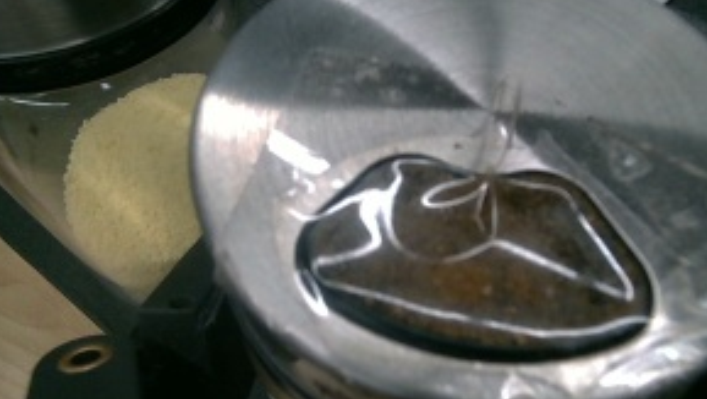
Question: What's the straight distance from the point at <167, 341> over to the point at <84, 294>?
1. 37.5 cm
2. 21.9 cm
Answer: 1.

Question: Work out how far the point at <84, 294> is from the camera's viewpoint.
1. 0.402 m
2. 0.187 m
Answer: 1.

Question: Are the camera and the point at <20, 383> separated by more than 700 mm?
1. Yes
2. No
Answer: 2.

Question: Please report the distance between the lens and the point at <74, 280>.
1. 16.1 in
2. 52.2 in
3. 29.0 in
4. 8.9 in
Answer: 1.

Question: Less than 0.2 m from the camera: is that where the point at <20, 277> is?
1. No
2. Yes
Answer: 1.

